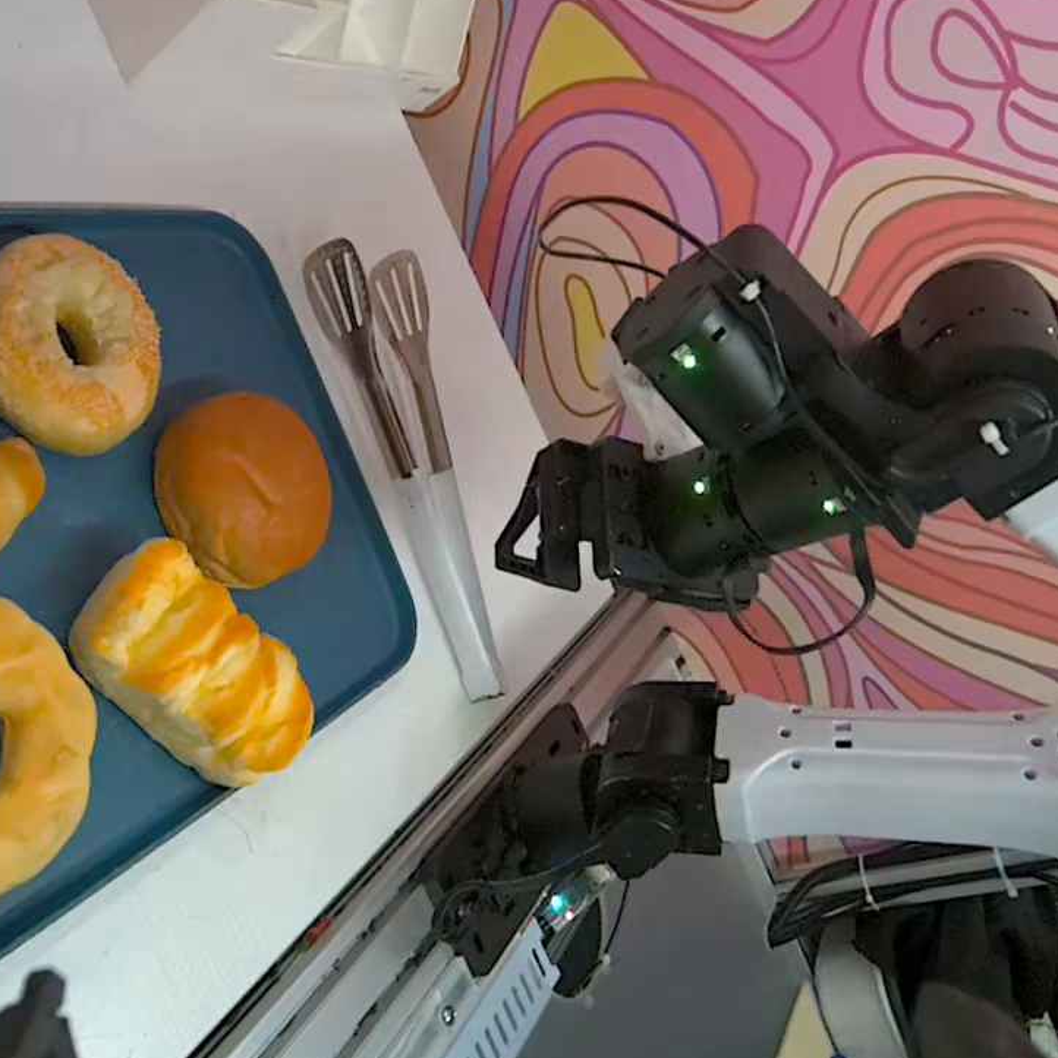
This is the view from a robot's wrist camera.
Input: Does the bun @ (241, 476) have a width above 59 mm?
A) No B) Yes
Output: B
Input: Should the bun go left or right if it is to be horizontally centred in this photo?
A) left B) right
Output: B
